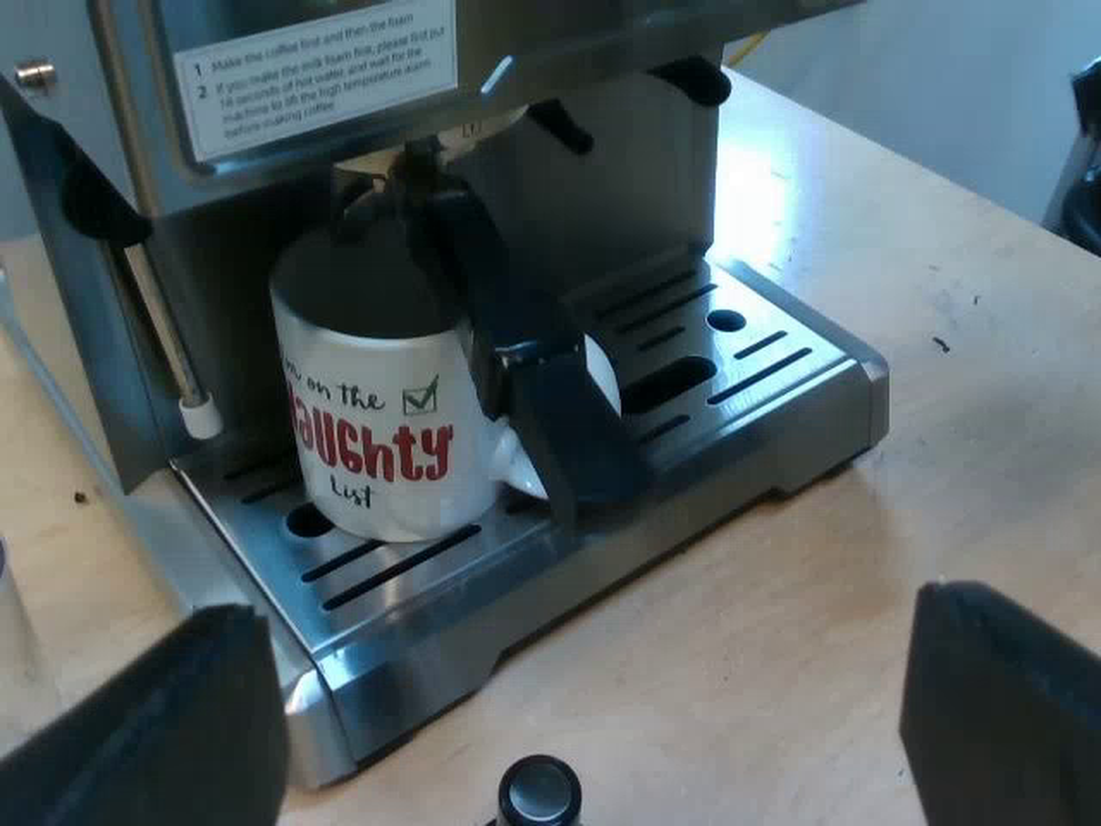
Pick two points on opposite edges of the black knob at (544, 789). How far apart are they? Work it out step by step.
Real size ≈ 2.4 cm
Endpoints: (499, 789), (580, 789)
Size in pixels = 580 − 499 = 81 px
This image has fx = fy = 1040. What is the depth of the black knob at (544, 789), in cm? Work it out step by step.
Depth = focal length × real size ÷ size in pixels = 1040 × 2.4 ÷ 81 = 30.8 cm
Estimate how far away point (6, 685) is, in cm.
31.3
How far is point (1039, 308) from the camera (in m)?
0.617
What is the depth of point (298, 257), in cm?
35.2
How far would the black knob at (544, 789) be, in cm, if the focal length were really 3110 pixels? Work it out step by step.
Depth = focal length × real size ÷ size in pixels = 3110 × 2.4 ÷ 81 = 92.1 cm
